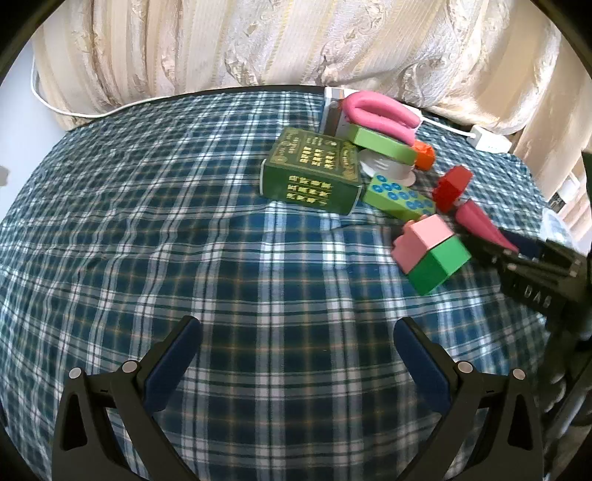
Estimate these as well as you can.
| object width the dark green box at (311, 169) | 2.5 inches |
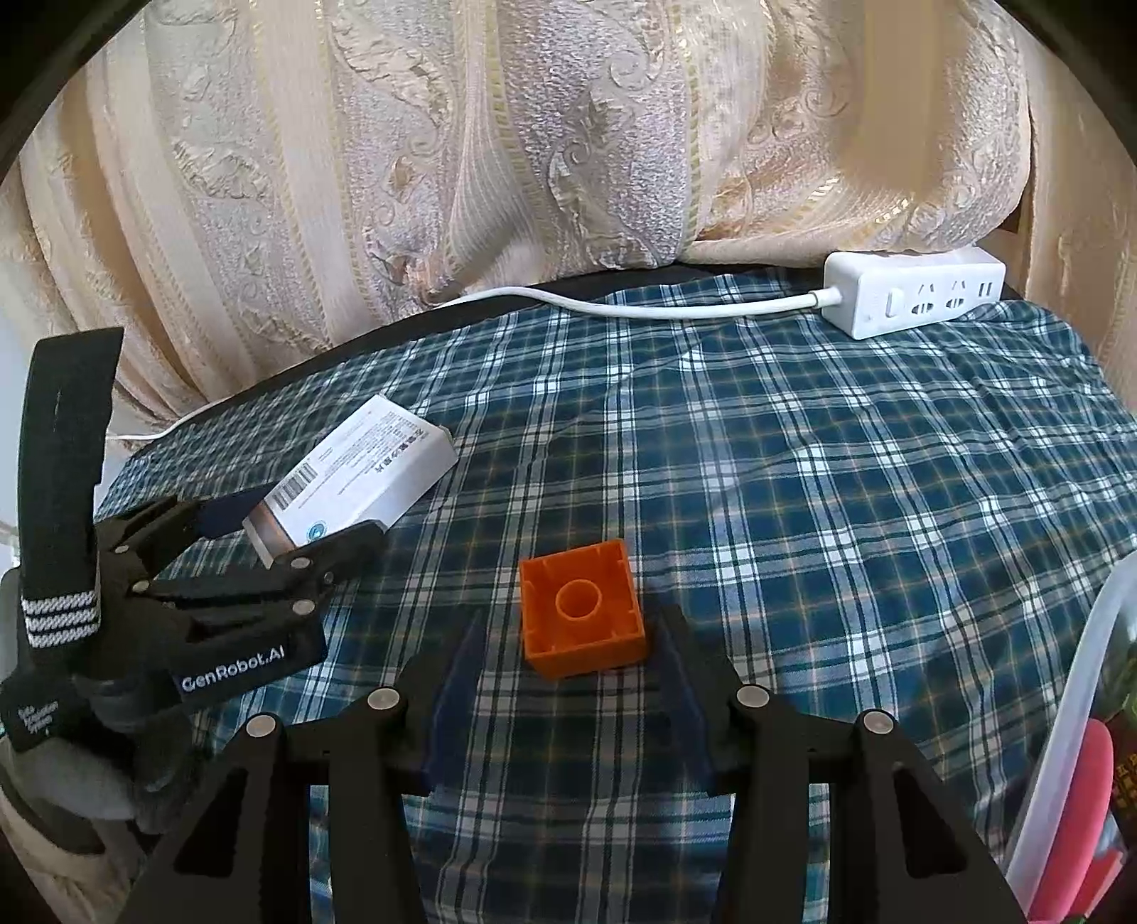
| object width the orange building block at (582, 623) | 1.2 inches |
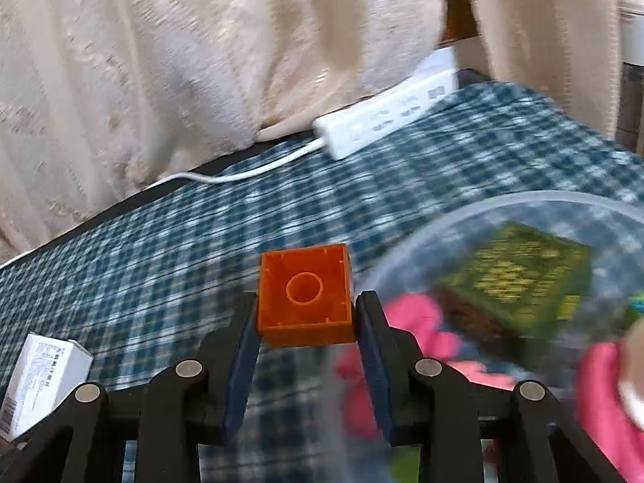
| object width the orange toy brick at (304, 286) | 1.2 inches |
